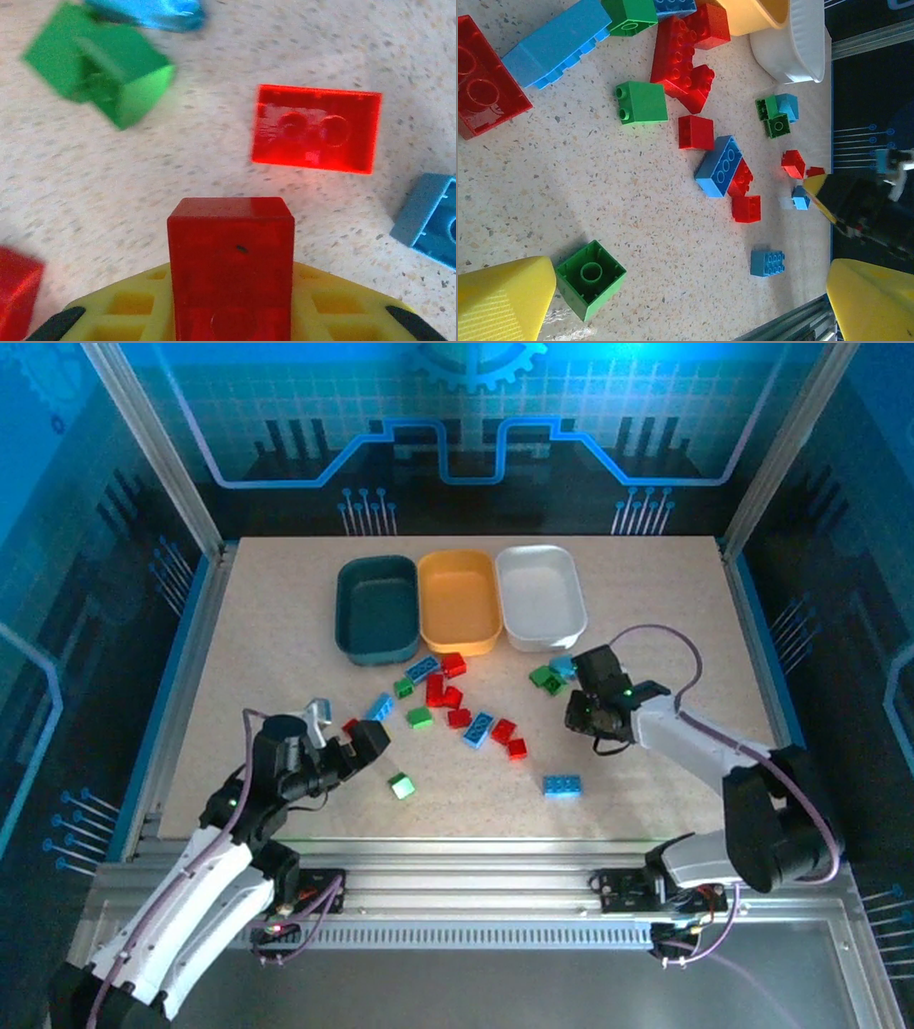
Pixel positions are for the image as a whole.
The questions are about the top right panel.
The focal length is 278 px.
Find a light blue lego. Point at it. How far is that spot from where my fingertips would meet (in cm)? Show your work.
Where the fingertips would meet: pixel (689, 272), depth ≈ 9.3 cm
Light blue lego: pixel (767, 261), depth ≈ 36.3 cm
Ahead = object depth − fingertip depth = 36.3 − 9.3 = 27.0 cm
Right of the fingertips ≈ 10.6 cm
Down from the fingertips ≈ 8.6 cm
Straight-line distance = √(ahead² + right² + down²) = √(27.0² + 10.6² + 8.6²) = 30.3 cm
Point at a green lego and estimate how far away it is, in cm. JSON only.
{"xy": [590, 278], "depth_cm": 17.8}
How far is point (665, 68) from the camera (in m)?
0.236
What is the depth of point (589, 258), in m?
0.184
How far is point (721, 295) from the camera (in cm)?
31.8
